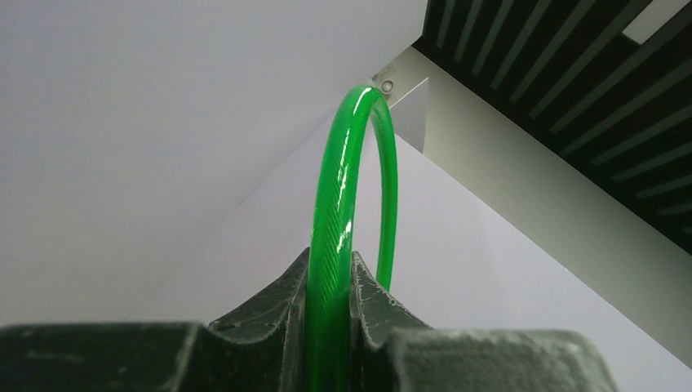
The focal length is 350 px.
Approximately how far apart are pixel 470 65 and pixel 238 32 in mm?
3181

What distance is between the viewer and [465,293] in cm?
73.4

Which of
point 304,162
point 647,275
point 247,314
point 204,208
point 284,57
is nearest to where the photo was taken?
point 247,314

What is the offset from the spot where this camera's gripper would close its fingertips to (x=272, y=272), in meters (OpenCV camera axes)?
(-0.170, 0.147, 0.658)

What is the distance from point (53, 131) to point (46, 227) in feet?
0.543

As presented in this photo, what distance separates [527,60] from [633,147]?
98.3cm

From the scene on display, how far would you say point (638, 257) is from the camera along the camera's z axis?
2761mm

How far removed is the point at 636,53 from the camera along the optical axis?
2.001 m

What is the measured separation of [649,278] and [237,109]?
10.994 ft

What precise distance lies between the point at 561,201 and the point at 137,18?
10.844ft

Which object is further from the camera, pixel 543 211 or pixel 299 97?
pixel 543 211

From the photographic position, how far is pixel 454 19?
3031mm

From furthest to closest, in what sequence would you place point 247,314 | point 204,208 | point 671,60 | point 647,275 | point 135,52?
point 647,275, point 671,60, point 204,208, point 135,52, point 247,314

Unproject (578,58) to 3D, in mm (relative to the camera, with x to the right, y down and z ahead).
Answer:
(1506, -916, 2297)

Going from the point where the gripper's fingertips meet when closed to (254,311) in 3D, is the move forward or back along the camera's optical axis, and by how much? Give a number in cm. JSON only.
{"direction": "back", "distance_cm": 6.7}

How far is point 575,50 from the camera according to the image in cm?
230.7

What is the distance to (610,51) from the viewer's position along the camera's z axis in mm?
2134

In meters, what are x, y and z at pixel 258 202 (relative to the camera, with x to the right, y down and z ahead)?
(-0.225, 0.013, 0.859)

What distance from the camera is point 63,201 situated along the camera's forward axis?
497mm

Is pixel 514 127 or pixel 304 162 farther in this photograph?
pixel 514 127

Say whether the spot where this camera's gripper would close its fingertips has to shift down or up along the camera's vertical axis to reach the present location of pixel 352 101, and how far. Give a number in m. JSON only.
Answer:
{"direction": "up", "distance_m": 0.058}

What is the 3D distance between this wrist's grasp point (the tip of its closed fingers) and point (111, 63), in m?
0.444

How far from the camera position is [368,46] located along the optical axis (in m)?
0.892

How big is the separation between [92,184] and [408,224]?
58.8cm

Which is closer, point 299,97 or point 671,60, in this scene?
point 299,97

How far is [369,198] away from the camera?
81.7cm

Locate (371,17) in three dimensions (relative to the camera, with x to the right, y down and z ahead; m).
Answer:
(0.049, -0.416, 0.811)
